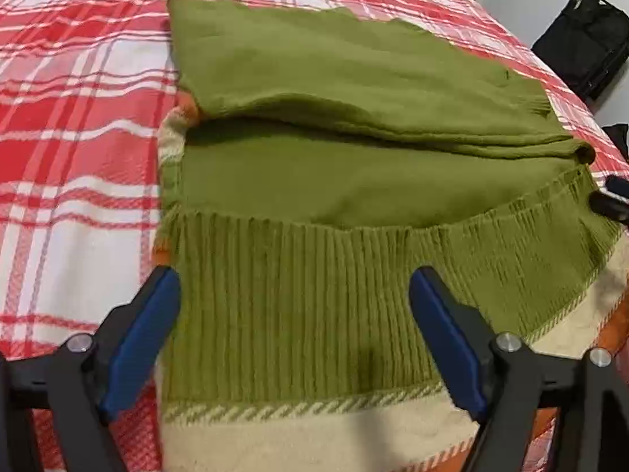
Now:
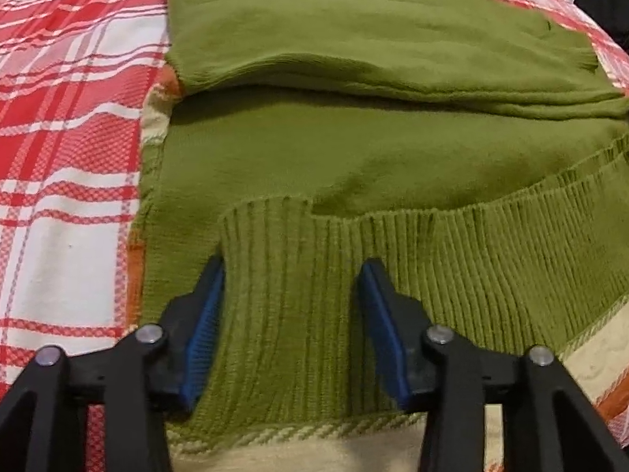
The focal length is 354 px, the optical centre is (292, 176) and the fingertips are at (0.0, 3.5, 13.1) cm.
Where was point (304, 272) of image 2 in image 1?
[308, 273]
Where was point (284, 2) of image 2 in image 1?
[278, 44]
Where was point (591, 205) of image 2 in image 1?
[538, 229]
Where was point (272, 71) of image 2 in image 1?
[275, 106]
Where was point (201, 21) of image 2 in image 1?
[206, 54]
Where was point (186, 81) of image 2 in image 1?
[205, 108]
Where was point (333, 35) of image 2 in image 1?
[322, 78]
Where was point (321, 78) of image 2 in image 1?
[315, 116]
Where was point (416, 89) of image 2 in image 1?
[392, 129]
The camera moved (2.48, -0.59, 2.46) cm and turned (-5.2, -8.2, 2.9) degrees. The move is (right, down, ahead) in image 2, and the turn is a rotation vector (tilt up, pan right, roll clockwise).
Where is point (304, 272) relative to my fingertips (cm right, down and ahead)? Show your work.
Same point in image 1: (308, 273)
Lens distortion: small
Without the rotation = (308, 273) rotated by (5.2, 8.2, -2.9) degrees = (363, 238)
Parallax in x = 363 - 304 = 59 px
Pixels from centre = 363 - 292 = 71 px
Depth = (focal length · move right - pixels from centre · move ahead) / parallax = (354 · 2.48 - 71 · 2.46) / 59 = (877.92 - 174.66) / 59 = 703.26 / 59 = 11.9 cm
Right of the camera = (x - centre x) · depth / focal length = (304 - 292) · 11.9 / 354 = 0.4 cm
Down from the camera = (y - centre y) · depth / focal length = (272 - 176) · 11.9 / 354 = 3.2 cm
Offset = (right, down, depth) - fingertips = (0.4, 3.2, 11.9) - (0.0, 3.5, 13.1) = (0.4, -0.3, -1.2) cm
Is that point where the fingertips would close? yes
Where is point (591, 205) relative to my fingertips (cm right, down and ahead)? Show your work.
Same point in image 1: (538, 229)
Lens distortion: too large to triangulate
Depth by eye ≈ 14.3 cm
Right of the camera ≈ 16.5 cm
Down from the camera ≈ 1.6 cm
Offset = (right, down, depth) - fingertips = (16.5, 1.6, 14.3) - (0.0, 3.5, 13.1) = (16.5, -1.9, 1.2) cm
Is that point where the fingertips would close? no
